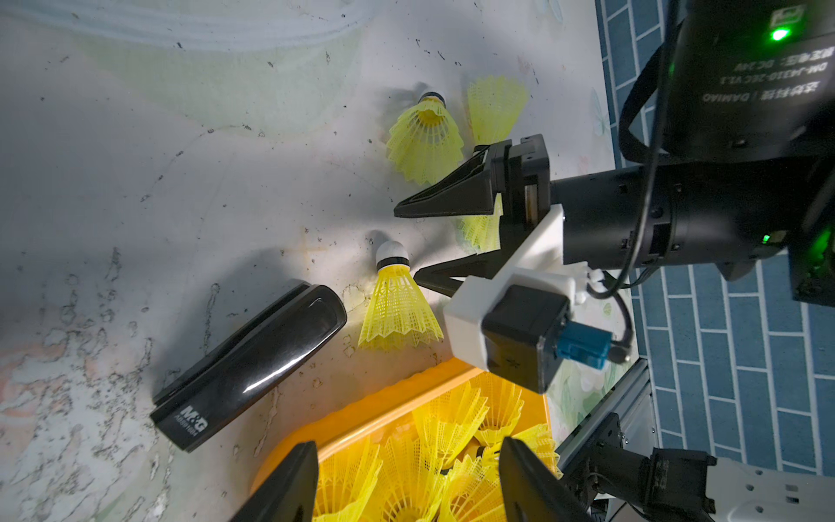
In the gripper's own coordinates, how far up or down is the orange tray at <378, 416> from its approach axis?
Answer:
Down: 5.1cm.
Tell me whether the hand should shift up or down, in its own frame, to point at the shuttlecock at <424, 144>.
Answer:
Up.
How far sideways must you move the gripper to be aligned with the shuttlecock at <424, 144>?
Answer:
Right: 1.4cm.
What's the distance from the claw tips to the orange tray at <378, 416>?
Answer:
Approximately 7.5cm.
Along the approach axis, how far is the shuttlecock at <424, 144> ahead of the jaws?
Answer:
Approximately 22.2cm.
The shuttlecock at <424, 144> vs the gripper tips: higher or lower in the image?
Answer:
Higher.
